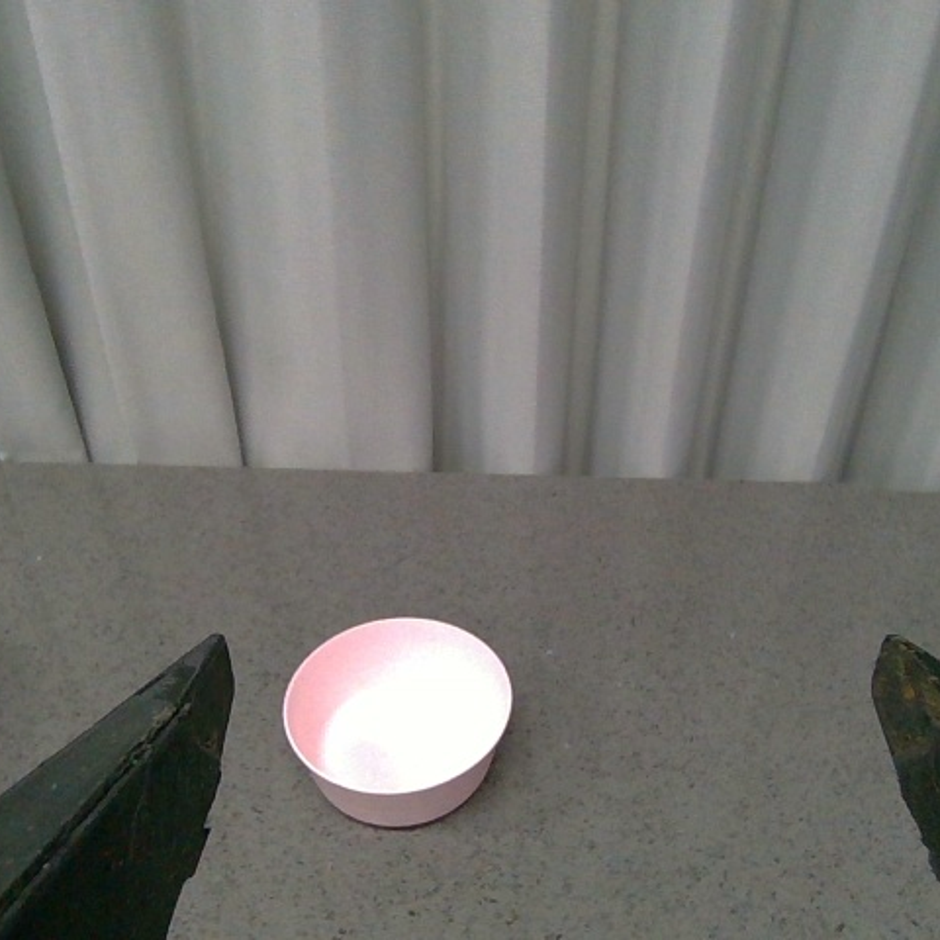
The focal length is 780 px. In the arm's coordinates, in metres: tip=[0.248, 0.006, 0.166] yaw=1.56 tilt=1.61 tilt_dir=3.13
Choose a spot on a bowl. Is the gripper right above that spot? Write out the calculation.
Bowl: pixel (398, 705)
Spot straight below the gripper: below the image
Offset right in the image ~ -0.061 m
Offset up in the image ~ 0.272 m
Image right, in the arm's axes = (cos(yaw), sin(yaw)) = (cos(1.56), sin(1.56)) = (0.011, 1.000)
Image up, in the arm's axes = (-sin(yaw), cos(yaw)) = (-1.000, 0.011)
Move = offset right * image right + offset up * image up = -0.061 * (0.011, 1.000) + 0.272 * (-1.000, 0.011) = (-0.273, -0.058) m
New position = tip + move = (0.248, 0.006) + (-0.273, -0.058) = (-0.025, -0.052) m
Length of the move = sqrt((-0.273)**2 + (-0.058)**2) = 0.279 m
Lined up (within 0.02 m)? 0.279 >= 0.02, so no
